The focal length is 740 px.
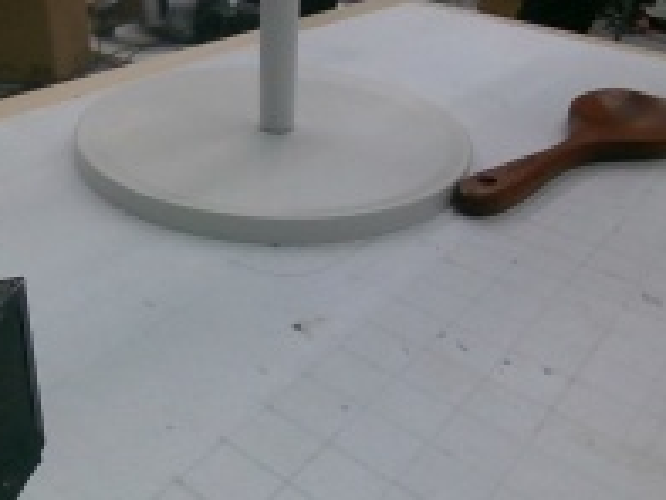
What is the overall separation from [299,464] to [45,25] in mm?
2174

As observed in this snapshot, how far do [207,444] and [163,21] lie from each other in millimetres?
2487

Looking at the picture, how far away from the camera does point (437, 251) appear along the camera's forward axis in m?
0.320

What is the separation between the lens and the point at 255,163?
35.8 cm

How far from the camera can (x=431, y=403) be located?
9.36 inches

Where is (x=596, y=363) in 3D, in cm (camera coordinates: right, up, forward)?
(9.4, -4.1, 26.3)

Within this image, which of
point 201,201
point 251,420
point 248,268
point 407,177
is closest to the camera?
point 251,420

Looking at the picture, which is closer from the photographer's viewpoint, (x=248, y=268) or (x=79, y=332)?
(x=79, y=332)

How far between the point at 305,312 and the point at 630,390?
117 mm

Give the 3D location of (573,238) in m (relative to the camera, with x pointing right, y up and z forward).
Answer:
(0.110, 0.005, 0.341)

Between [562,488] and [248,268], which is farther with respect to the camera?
[248,268]

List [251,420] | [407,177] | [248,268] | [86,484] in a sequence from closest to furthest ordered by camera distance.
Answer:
[86,484] < [251,420] < [248,268] < [407,177]

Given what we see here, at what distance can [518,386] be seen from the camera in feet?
0.816

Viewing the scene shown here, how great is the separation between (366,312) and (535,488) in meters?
0.093

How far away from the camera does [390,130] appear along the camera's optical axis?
0.407 metres

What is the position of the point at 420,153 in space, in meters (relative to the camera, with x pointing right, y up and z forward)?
(0.045, 0.050, 0.383)

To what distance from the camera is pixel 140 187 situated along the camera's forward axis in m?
0.325

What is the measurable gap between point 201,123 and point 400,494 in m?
0.250

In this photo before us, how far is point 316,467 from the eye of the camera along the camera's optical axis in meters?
0.211

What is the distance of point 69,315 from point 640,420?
0.656ft

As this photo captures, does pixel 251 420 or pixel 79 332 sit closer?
pixel 251 420

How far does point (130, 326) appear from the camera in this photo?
261 mm

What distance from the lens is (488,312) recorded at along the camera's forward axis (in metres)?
0.285
